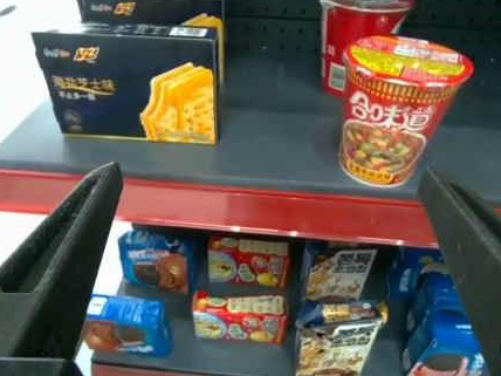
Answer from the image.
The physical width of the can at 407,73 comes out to 76 mm.
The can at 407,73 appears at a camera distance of 268 mm.
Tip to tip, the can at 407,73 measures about 121 mm.
